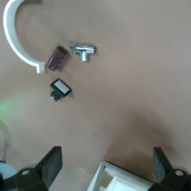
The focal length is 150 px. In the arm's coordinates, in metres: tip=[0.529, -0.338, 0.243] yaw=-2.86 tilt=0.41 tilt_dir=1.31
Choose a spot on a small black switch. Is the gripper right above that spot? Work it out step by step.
Small black switch: at (60, 89)
Where the gripper would land: (133, 80)
Gap right in the picture ≈ -0.195 m
Gap up in the picture ≈ -0.026 m
Picture right, in the arm's axes = (cos(yaw), sin(yaw)) = (cos(-2.86), sin(-2.86)) = (-0.961, -0.278)
Picture up, in the arm's axes = (-sin(yaw), cos(yaw)) = (0.278, -0.961)
Move = gap right × picture right + gap up × picture up = -0.195 × (-0.961, -0.278) + (-0.026) × (0.278, -0.961) = (0.180, 0.079) m
New position = tip + move = (0.529, -0.338) + (0.180, 0.079) = (0.709, -0.259) m
Distance to move = √(0.180² + 0.079²) = 0.197 m
Lined up (within 0.02 m)? 0.197 ≥ 0.02, so no
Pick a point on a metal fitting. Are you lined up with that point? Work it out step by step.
Metal fitting: at (84, 50)
Where the gripper would land: (133, 80)
Gap right in the picture ≈ -0.117 m
Gap up in the picture ≈ 0.075 m
Picture right, in the arm's axes = (cos(yaw), sin(yaw)) = (cos(-2.86), sin(-2.86)) = (-0.961, -0.278)
Picture up, in the arm's axes = (-sin(yaw), cos(yaw)) = (0.278, -0.961)
Move = gap right × picture right + gap up × picture up = -0.117 × (-0.961, -0.278) + 0.075 × (0.278, -0.961) = (0.133, -0.040) m
New position = tip + move = (0.529, -0.338) + (0.133, -0.040) = (0.662, -0.378) m
Distance to move = √(0.133² + (-0.040)²) = 0.139 m
Lined up (within 0.02 m)? 0.139 ≥ 0.02, so no
